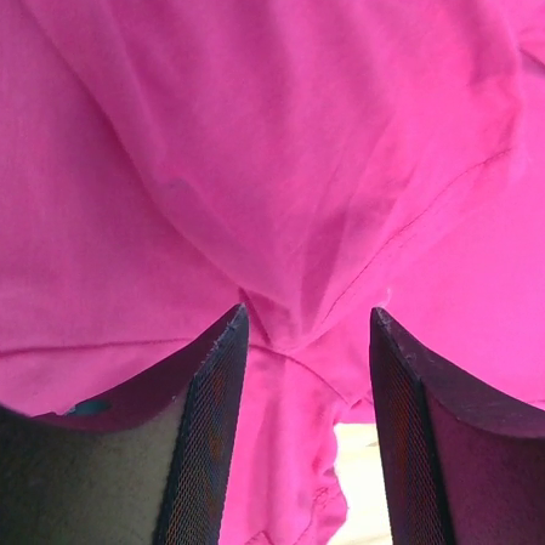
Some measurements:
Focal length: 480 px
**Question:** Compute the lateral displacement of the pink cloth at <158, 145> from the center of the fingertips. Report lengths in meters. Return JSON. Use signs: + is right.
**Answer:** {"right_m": -0.050}

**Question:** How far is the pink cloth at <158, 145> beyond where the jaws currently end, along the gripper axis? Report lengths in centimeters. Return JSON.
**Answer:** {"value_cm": 4.9}

